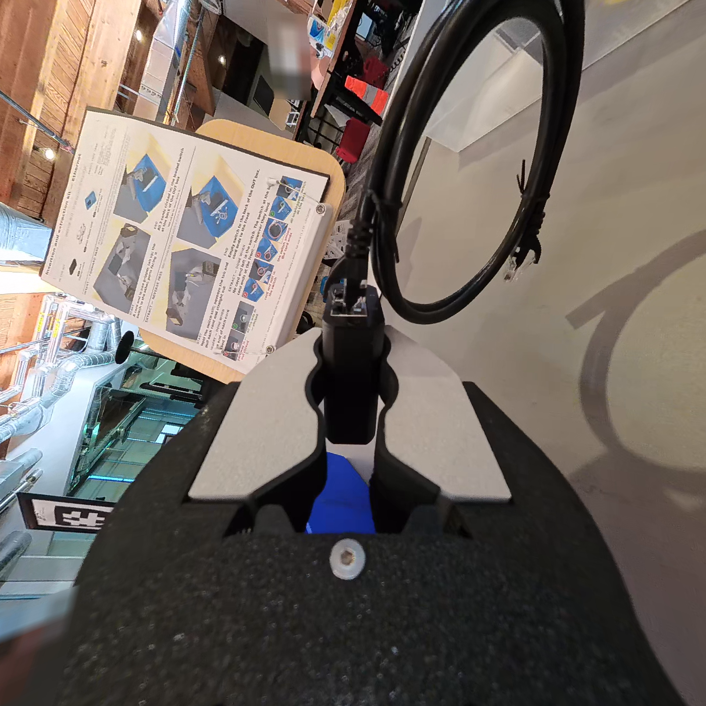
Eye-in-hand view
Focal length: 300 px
From the viewpoint of this photo, the spot at pixel (x=248, y=193) is 0.40 m away.
From the viewpoint of this photo, the spot at pixel (x=69, y=55) is 3.53 m away.
From the viewpoint of this photo, the spot at pixel (x=13, y=189) is 2.89 m away.
From the viewpoint of this photo, the spot at pixel (x=649, y=431) is 0.14 m away.
From the viewpoint of this photo, the spot at pixel (x=50, y=374) is 4.10 m away.
From the viewpoint of this photo, the spot at pixel (x=28, y=281) is 3.13 m away.
The segment joining the spot at pixel (x=699, y=228) and the spot at pixel (x=50, y=374) has a length of 5.89 m.
The camera is separated from the spot at pixel (x=699, y=228) by 0.14 m.
